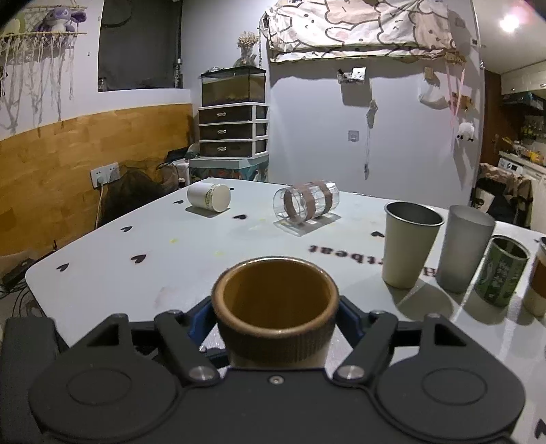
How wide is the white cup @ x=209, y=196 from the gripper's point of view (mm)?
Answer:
62 millimeters wide.
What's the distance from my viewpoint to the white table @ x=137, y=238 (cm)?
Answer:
The white table @ x=137, y=238 sits about 46 centimeters away.
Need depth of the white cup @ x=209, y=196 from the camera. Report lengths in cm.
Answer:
54 centimeters.
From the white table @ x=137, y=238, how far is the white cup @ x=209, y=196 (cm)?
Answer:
About 18 centimeters, straight-line.
